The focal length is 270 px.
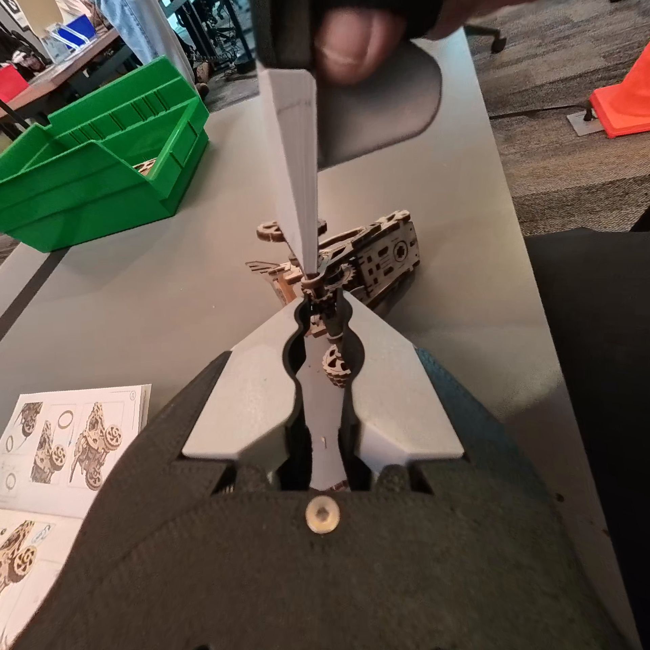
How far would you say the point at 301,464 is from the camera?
0.520 feet

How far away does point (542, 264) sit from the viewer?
176mm

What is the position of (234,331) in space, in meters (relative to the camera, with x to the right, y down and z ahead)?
(-0.075, 0.006, 0.227)

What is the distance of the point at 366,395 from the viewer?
7.8cm

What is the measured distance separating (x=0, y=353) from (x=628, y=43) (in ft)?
7.899

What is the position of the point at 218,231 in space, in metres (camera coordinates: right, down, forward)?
(-0.121, -0.106, 0.308)

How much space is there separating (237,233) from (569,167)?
1.348m

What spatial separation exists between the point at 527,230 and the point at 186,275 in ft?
3.661

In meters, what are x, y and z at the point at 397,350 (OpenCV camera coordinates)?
(0.025, 0.009, 0.094)

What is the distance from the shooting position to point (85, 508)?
0.180 m

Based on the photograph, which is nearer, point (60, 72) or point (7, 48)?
point (60, 72)

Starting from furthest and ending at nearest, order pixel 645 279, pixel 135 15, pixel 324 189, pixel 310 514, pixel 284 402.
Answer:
pixel 135 15, pixel 324 189, pixel 645 279, pixel 284 402, pixel 310 514

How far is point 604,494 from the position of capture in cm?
11.5

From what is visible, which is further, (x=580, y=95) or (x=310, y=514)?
(x=580, y=95)

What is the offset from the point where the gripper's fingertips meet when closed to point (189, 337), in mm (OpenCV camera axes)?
(-120, 26, 89)

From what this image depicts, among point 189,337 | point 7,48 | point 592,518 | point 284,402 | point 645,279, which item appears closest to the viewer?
point 284,402

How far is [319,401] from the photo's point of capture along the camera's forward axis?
17.4 cm

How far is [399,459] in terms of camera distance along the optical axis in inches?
2.47

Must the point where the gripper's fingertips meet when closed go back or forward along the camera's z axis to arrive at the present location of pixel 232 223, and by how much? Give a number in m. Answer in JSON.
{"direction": "forward", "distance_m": 0.154}

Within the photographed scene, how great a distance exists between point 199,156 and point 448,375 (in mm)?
482

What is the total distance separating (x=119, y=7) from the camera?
113.6 cm

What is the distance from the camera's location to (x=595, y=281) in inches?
6.23

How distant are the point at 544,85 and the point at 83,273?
6.465 feet

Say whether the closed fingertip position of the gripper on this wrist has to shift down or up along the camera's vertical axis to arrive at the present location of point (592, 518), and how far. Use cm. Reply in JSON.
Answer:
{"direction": "down", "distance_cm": 9.5}

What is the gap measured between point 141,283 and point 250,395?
0.301 meters

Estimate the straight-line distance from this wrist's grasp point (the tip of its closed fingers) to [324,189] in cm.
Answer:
18.1

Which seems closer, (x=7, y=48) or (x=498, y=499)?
(x=498, y=499)
